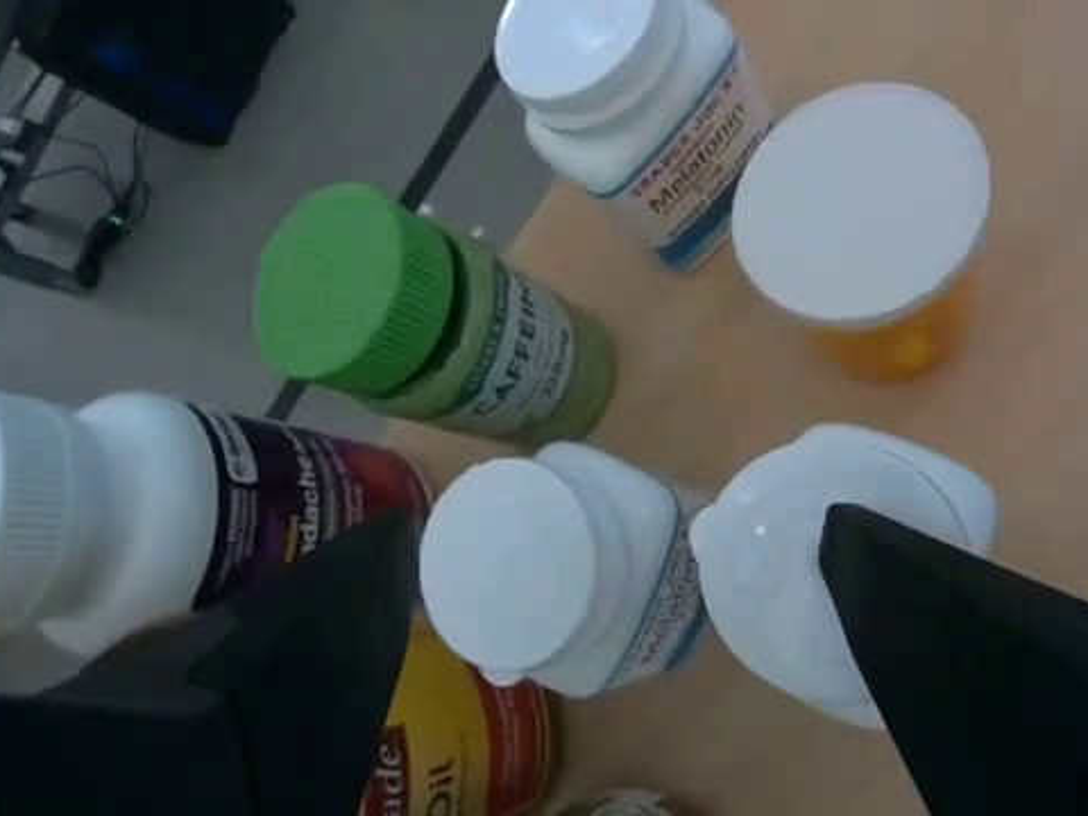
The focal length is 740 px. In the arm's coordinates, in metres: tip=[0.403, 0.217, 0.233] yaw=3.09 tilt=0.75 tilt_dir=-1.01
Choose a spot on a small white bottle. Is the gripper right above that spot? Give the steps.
Small white bottle: at (558, 567)
Spot straight below the gripper: (707, 555)
Gap right in the image ~ -0.018 m
Gap up in the image ~ -0.003 m
Image right, in the arm's axes = (cos(yaw), sin(yaw)) = (cos(3.09), sin(3.09)) = (-0.999, 0.052)
Image up, in the arm's axes = (-sin(yaw), cos(yaw)) = (-0.052, -0.999)
Move = gap right * image right + gap up * image up = -0.018 * (-0.999, 0.052) + (-0.003) * (-0.052, -0.999) = (0.018, 0.002) m
Target = tip + move = (0.403, 0.217) + (0.018, 0.002) = (0.421, 0.219) m
Distance to move = sqrt(0.018**2 + 0.002**2) = 0.018 m
Lined up (within 0.02 m)? 0.018 < 0.02, so yes
